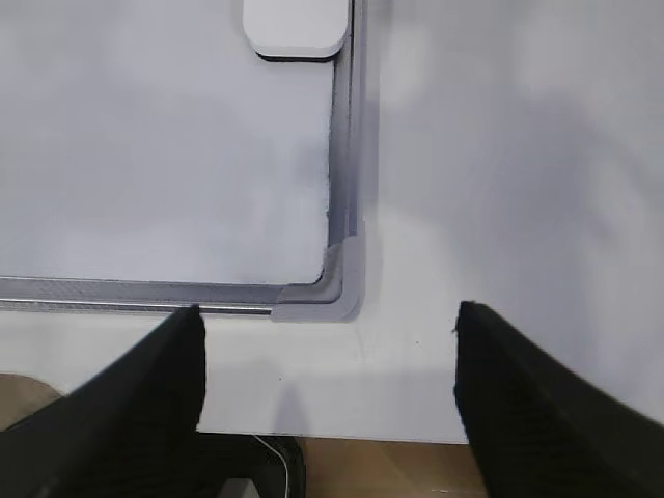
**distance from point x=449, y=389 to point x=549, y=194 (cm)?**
13.3 centimetres.

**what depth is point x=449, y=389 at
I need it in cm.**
28.7 centimetres.

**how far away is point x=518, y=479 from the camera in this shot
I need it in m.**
0.087 metres.

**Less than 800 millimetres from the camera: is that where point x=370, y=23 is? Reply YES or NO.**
YES.

